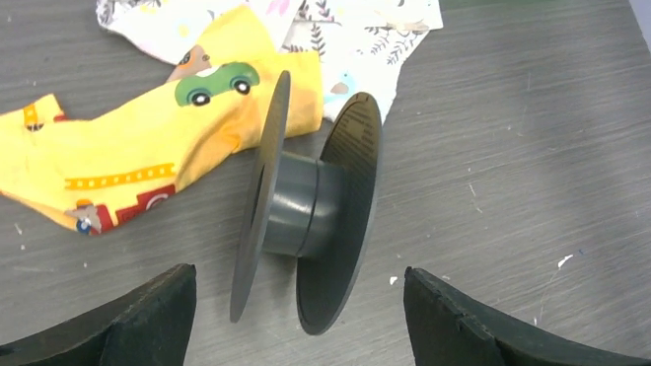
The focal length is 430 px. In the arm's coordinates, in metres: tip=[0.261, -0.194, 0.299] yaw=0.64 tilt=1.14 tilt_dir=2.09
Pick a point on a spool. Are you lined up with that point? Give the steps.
Spool: at (310, 208)
Spot straight below the gripper: (241, 307)
Offset right in the picture ≈ 0.043 m
Offset up in the picture ≈ 0.070 m
Picture right, in the arm's axes = (cos(yaw), sin(yaw)) = (cos(0.64), sin(0.64)) = (0.802, 0.597)
Picture up, in the arm's axes = (-sin(yaw), cos(yaw)) = (-0.597, 0.802)
Move = offset right · picture right + offset up · picture up = 0.043 · (0.802, 0.597) + 0.070 · (-0.597, 0.802) = (-0.007, 0.082) m
Goal = tip + move = (0.261, -0.194) + (-0.007, 0.082) = (0.254, -0.112) m
Length of the move = √((-0.007)² + 0.082²) = 0.082 m
Lined up (within 0.02 m)? 0.082 ≥ 0.02, so no
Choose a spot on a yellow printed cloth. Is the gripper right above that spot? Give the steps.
Yellow printed cloth: at (89, 171)
Spot straight below the gripper: (241, 307)
Offset right in the picture ≈ -0.135 m
Offset up in the picture ≈ 0.124 m
Picture right, in the arm's axes = (cos(yaw), sin(yaw)) = (cos(0.64), sin(0.64)) = (0.802, 0.597)
Picture up, in the arm's axes = (-sin(yaw), cos(yaw)) = (-0.597, 0.802)
Move = offset right · picture right + offset up · picture up = -0.135 · (0.802, 0.597) + 0.124 · (-0.597, 0.802) = (-0.182, 0.019) m
Goal = tip + move = (0.261, -0.194) + (-0.182, 0.019) = (0.079, -0.175) m
Length of the move = √((-0.182)² + 0.019²) = 0.183 m
Lined up (within 0.02 m)? 0.183 ≥ 0.02, so no
